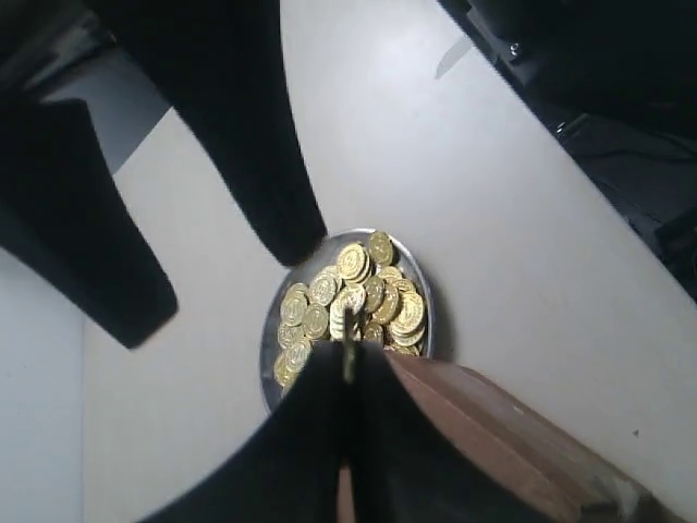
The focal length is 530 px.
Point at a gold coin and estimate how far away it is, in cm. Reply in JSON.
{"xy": [381, 250], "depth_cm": 47.4}
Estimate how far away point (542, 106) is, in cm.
42.5
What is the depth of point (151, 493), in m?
0.604
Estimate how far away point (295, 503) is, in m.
0.061
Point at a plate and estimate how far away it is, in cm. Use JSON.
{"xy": [344, 239], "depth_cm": 51.3}
